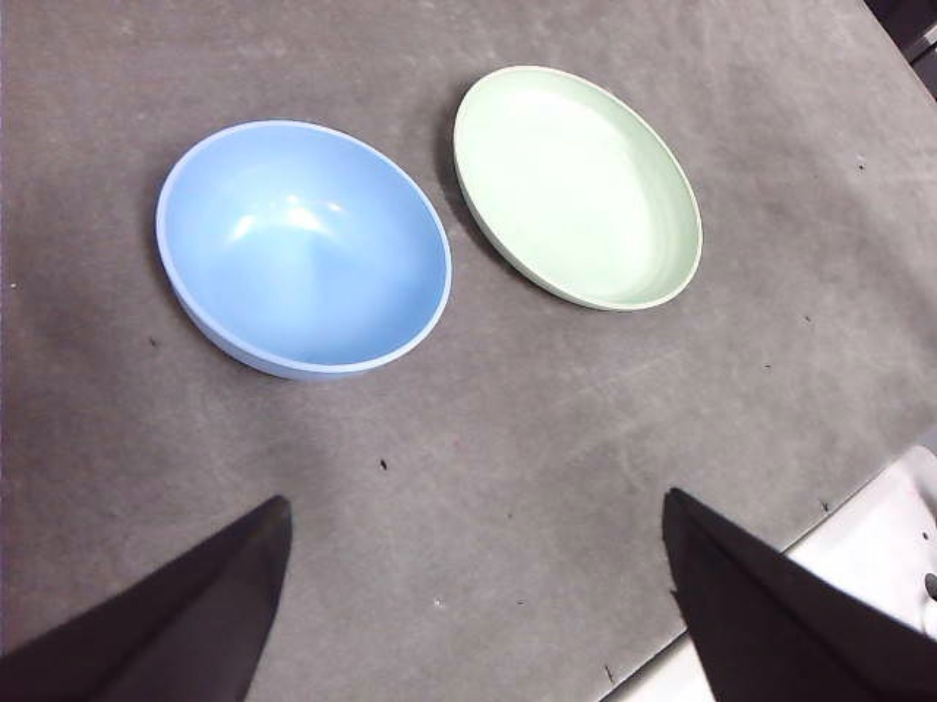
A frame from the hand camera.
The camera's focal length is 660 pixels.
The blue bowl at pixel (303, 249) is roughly 140 mm across.
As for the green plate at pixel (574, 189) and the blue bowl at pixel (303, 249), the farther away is the green plate.
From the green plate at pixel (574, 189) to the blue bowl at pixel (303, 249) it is 219 mm.
